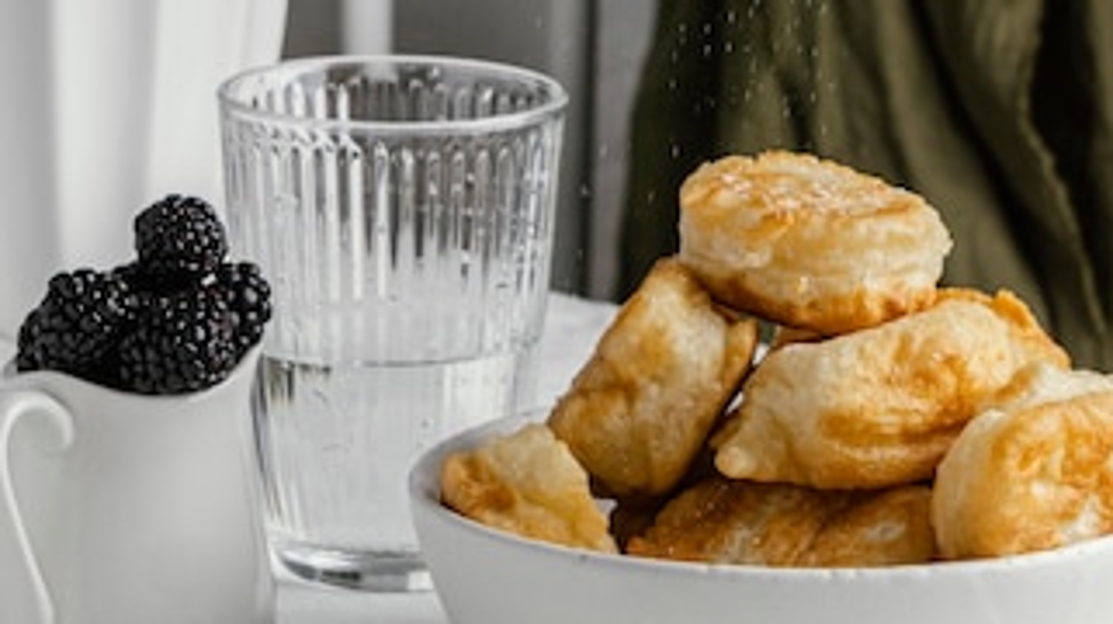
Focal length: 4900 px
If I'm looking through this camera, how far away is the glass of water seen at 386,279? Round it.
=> 51 in
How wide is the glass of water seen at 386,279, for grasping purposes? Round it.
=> 3 in
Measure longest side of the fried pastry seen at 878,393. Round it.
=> 3 in
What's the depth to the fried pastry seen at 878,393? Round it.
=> 44 in
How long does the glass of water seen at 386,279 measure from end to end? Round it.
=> 5 in
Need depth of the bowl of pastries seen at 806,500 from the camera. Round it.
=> 45 in
